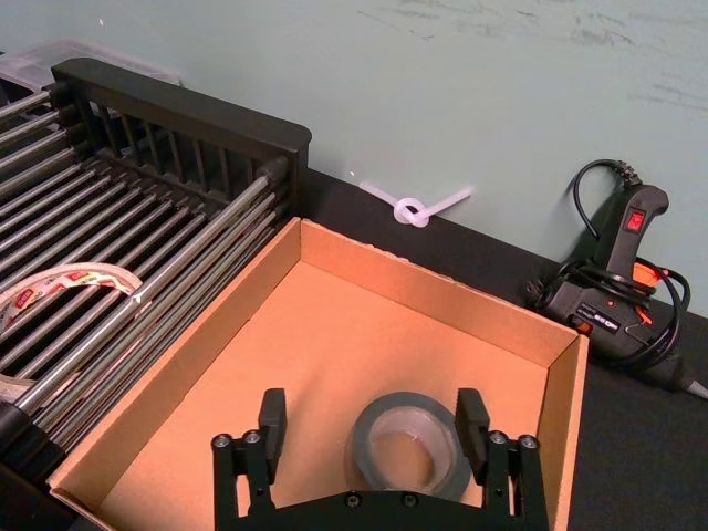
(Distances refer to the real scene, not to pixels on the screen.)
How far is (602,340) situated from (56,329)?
0.339m

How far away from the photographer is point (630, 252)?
26.6 centimetres

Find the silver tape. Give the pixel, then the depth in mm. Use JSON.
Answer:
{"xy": [404, 444], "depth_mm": 240}

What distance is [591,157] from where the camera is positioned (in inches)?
11.27

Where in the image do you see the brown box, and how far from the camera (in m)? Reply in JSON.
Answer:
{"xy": [333, 333], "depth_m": 0.286}

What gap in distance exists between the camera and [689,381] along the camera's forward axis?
265 millimetres

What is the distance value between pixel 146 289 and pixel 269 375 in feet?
0.303

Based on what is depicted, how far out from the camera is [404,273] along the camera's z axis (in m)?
0.287

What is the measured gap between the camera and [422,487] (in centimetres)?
22.5

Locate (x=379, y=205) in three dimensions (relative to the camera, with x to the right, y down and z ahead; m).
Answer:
(0.020, -0.059, 0.382)

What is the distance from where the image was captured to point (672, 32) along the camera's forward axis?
22.9 cm

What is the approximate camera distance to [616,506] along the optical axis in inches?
8.94

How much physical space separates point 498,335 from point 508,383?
0.030m

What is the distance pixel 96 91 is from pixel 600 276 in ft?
1.221

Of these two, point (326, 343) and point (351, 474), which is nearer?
point (351, 474)

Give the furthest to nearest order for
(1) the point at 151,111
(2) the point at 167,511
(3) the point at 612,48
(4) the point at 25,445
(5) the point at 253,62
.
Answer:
(5) the point at 253,62 > (1) the point at 151,111 > (3) the point at 612,48 > (2) the point at 167,511 > (4) the point at 25,445

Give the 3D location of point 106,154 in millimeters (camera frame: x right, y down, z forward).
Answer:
(-213, -101, 369)

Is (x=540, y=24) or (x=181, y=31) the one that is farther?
(x=181, y=31)

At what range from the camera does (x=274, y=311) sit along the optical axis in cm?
29.3
